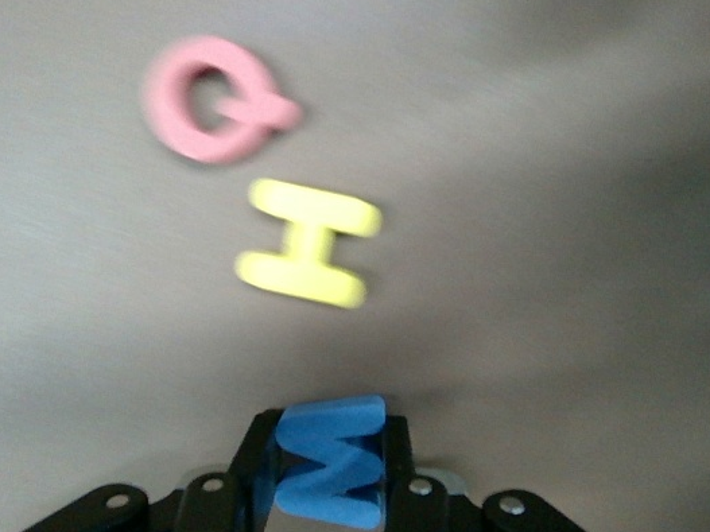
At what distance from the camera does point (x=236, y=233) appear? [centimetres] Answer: 15.0 cm
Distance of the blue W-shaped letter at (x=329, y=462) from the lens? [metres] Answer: 0.142 m
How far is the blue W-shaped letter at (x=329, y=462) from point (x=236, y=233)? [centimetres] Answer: 6.9 cm
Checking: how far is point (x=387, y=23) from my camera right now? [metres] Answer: 0.143 m
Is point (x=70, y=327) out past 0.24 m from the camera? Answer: nope
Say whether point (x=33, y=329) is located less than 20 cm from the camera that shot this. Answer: yep
